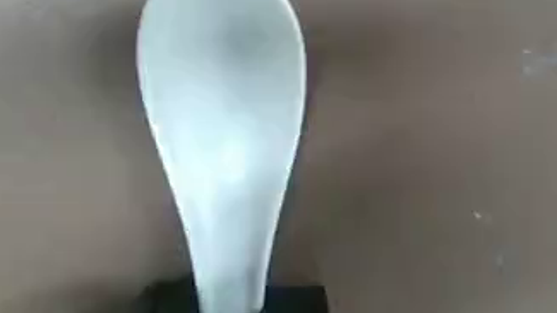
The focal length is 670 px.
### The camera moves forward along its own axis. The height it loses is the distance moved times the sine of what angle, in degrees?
73

